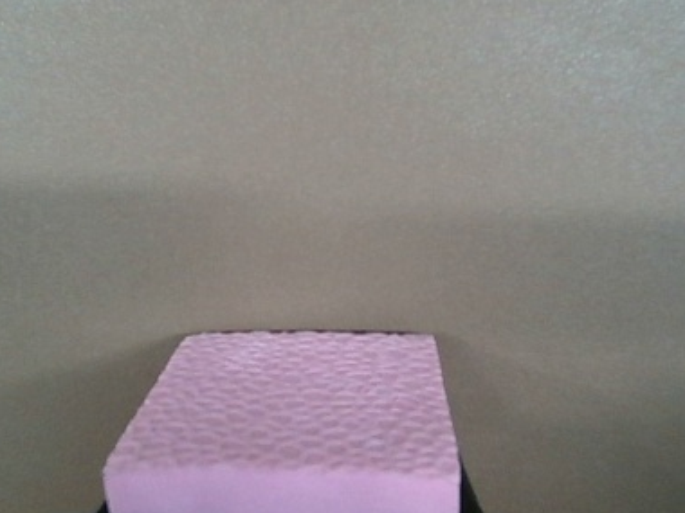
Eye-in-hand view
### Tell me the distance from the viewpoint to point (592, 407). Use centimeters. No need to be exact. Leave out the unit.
18

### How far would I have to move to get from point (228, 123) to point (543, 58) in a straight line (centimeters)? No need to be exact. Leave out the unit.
8

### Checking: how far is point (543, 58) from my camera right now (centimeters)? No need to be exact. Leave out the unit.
16

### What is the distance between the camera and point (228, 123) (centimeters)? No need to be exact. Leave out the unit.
16

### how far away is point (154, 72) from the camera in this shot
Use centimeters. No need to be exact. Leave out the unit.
16

